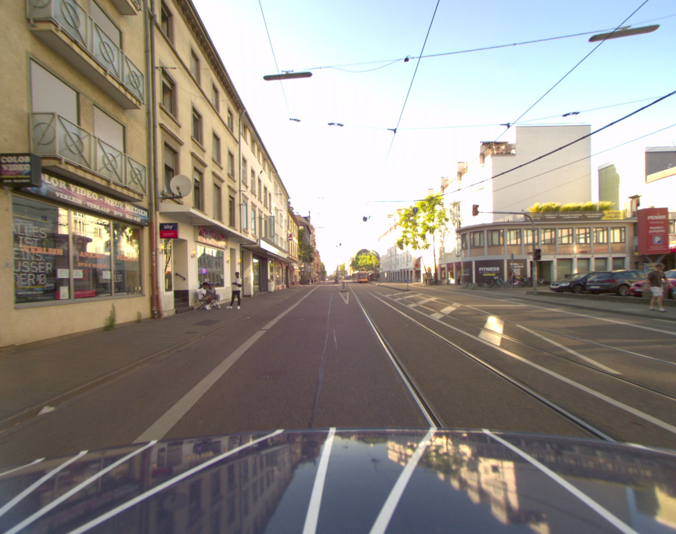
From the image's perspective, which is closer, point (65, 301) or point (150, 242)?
point (65, 301)

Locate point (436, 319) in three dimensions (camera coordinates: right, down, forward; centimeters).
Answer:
(279, 150, 843)

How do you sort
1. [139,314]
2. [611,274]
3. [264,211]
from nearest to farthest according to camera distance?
[139,314] < [611,274] < [264,211]

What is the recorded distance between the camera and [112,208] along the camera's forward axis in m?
8.31

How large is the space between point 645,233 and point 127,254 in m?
20.7

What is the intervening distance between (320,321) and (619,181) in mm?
40860

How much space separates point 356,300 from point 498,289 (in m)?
9.46

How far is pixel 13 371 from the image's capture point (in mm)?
5001

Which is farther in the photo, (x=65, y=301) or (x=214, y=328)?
(x=214, y=328)

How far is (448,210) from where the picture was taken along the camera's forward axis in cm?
4851

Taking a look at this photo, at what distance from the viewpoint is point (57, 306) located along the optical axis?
22.0ft

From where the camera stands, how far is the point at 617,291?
1337 cm

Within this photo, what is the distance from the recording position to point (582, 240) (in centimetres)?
3054

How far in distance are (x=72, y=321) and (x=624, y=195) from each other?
145 ft

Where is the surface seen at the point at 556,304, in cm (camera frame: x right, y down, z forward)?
(797, 137, 1096)

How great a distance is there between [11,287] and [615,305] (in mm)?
16750

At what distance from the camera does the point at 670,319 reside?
7.47 metres

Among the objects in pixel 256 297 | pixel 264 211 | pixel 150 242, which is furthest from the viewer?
pixel 264 211

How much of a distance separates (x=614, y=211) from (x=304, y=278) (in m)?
54.1

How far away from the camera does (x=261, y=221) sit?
89.0 ft

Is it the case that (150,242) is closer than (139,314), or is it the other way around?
(139,314)

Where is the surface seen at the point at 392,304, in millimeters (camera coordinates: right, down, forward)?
(2305, 1599, 12662)

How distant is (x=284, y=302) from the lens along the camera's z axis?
20636 millimetres
